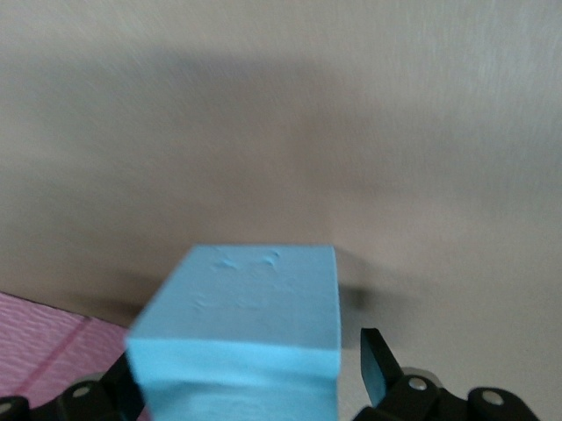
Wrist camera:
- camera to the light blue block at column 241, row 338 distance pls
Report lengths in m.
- 0.10 m
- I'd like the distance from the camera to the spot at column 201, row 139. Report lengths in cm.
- 13 cm
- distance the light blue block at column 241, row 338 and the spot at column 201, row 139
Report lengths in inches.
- 3 in
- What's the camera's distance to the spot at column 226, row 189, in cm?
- 14 cm
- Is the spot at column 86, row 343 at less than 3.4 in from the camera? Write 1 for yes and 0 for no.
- 0
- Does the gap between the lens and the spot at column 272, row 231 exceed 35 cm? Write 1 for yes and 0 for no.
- 0
